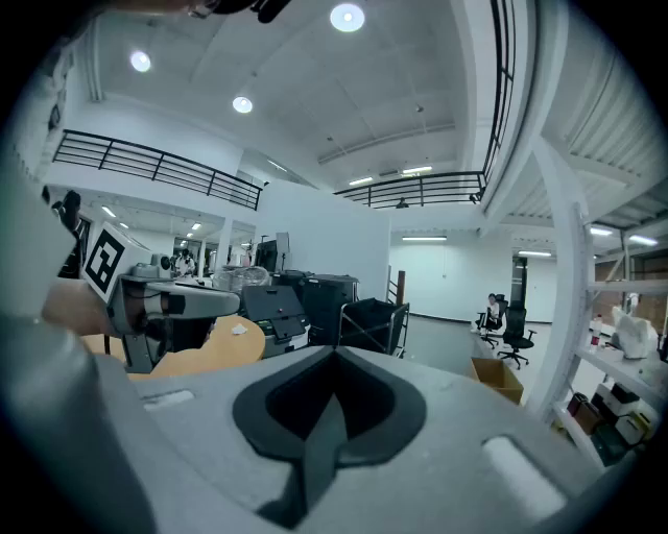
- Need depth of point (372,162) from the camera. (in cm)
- 577.9 centimetres
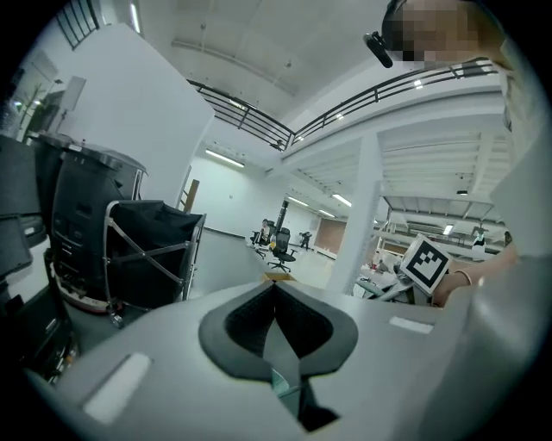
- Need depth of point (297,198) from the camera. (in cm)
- 505.2 centimetres
